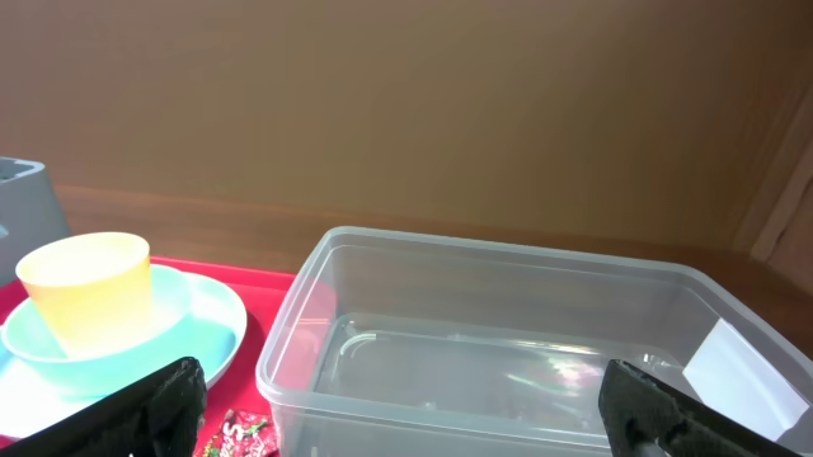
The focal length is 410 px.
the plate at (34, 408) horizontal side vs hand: left
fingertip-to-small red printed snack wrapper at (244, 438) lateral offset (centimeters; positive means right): -10.2
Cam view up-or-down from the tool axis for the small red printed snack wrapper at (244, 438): down
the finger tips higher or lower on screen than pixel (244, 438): higher
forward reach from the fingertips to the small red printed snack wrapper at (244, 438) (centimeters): 11.0
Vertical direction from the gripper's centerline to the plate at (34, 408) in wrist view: down
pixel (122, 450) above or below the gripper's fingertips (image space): below
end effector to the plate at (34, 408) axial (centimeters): 12.8
